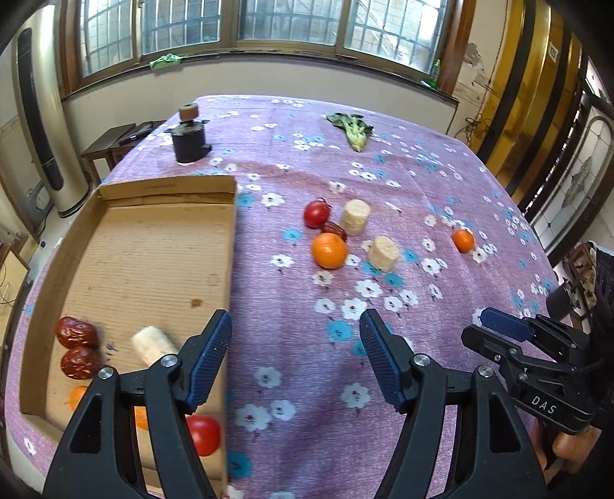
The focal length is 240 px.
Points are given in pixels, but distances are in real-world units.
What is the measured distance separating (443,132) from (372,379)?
1606mm

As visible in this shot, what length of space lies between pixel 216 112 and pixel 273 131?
198 millimetres

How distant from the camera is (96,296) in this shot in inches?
6.88

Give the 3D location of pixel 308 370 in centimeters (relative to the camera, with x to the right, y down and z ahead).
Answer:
(1.1, 9.5, 17.2)

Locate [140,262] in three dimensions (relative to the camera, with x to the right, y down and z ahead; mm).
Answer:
(-163, 12, 210)

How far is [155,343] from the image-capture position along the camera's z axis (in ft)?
0.47

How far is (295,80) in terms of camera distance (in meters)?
1.04

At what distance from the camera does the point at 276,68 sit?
98.3 centimetres

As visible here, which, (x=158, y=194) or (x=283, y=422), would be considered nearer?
(x=283, y=422)

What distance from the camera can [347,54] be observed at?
96.3 centimetres

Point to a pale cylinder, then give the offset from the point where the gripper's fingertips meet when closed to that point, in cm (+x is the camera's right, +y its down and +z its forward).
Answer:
(153, 343), offset (-10.4, 3.3, 1.2)

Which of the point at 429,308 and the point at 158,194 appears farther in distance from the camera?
the point at 158,194

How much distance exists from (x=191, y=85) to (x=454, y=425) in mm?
1611

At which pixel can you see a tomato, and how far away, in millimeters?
(205,433), 111 millimeters

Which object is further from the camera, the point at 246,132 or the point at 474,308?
the point at 246,132

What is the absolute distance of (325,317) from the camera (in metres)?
0.20

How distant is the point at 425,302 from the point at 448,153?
53.4 cm

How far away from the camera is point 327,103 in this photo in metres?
0.60

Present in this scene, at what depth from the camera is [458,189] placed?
397 millimetres

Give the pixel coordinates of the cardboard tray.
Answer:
(230,245)
